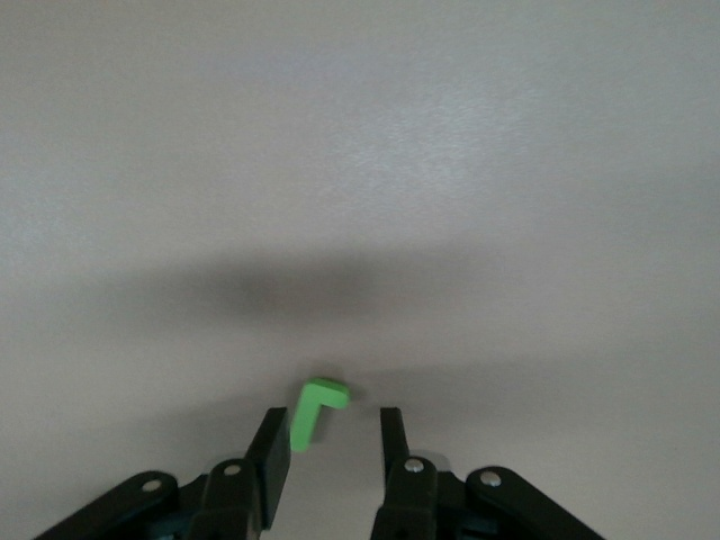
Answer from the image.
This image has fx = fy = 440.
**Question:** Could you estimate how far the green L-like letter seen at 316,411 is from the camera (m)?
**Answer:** 0.168 meters

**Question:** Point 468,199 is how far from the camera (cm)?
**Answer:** 16.9 centimeters

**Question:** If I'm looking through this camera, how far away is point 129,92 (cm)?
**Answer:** 16.3 centimeters

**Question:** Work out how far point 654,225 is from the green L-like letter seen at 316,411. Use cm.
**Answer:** 15.1 centimeters

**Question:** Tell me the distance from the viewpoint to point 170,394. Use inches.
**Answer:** 7.1 inches

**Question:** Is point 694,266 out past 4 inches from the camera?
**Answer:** yes

